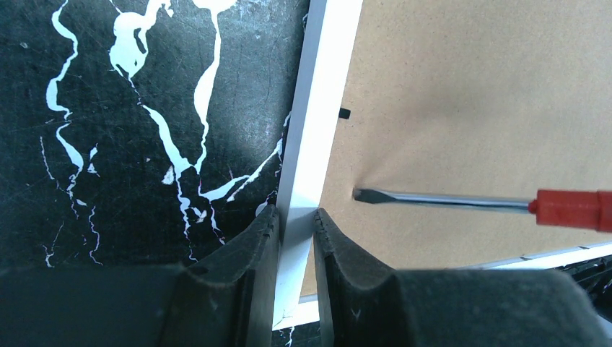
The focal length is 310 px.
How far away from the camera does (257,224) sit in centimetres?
11.6

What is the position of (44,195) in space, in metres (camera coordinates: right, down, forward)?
(-0.091, 0.007, 0.109)

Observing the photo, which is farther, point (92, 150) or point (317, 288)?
point (92, 150)

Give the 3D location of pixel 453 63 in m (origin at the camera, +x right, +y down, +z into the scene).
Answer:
(0.077, -0.056, 0.155)

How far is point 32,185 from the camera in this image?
0.351ft

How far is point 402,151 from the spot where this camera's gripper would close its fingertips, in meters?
0.065

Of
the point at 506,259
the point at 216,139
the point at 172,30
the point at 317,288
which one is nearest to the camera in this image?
the point at 317,288

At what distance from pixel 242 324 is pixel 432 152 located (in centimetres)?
14.9

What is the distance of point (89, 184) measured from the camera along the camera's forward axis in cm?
11.4

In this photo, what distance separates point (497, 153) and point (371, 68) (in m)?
0.117

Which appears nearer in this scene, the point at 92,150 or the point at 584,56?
the point at 92,150

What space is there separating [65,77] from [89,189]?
1.57 inches

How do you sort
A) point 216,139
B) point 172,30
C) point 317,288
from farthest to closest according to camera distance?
1. point 216,139
2. point 172,30
3. point 317,288

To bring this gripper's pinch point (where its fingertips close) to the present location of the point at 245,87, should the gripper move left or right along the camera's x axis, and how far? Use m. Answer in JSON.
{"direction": "left", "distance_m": 0.020}

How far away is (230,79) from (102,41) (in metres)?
0.043

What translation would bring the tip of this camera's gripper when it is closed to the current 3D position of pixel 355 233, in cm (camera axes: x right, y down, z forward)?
(3.3, 1.3, 2.2)

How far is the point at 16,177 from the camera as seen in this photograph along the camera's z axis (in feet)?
0.342

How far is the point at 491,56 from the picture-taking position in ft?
0.538

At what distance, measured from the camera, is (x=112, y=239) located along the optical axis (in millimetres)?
125

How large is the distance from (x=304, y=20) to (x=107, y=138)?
0.088m

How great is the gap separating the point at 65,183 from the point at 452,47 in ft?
0.579

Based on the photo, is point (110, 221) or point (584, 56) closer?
point (110, 221)

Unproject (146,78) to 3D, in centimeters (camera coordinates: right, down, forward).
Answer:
(-5.5, -3.5, 11.0)

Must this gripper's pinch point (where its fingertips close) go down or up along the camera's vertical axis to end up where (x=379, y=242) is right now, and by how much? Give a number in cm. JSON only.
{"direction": "down", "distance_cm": 2.1}

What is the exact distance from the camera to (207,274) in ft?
0.234

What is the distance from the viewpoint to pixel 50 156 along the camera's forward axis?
0.106 m

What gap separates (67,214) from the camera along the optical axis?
0.115m
